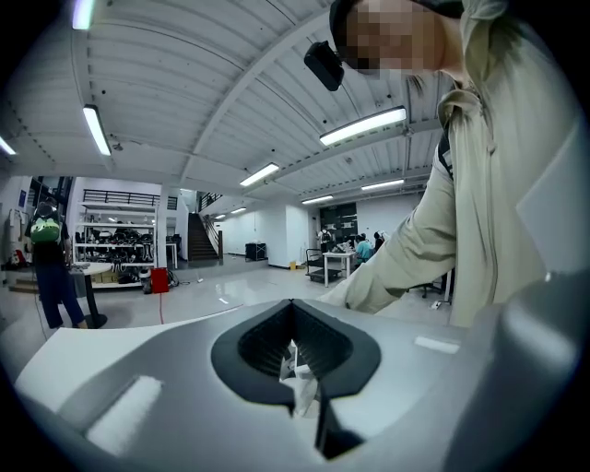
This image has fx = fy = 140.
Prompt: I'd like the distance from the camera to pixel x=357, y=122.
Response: Approximately 1.36 metres.

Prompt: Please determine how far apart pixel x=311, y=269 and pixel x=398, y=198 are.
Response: Approximately 3.67 metres.

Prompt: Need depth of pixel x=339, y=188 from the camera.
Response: Approximately 4.11 metres.

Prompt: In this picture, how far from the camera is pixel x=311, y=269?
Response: Approximately 3.89 metres.

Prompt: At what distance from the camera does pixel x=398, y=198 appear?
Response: Approximately 3.87 metres.

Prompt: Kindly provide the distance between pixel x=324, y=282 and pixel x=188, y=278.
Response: Approximately 3.37 metres.

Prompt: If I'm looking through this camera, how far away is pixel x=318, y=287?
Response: Approximately 2.92 metres.

